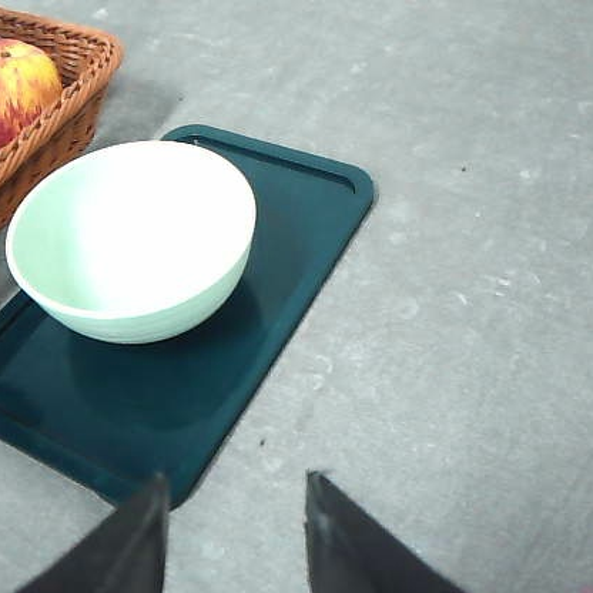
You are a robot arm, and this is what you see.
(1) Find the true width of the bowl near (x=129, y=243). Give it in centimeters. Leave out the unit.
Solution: 12.8
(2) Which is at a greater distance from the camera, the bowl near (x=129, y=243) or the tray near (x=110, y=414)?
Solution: bowl
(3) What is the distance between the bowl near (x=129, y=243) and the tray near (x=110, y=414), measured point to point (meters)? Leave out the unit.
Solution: 0.113
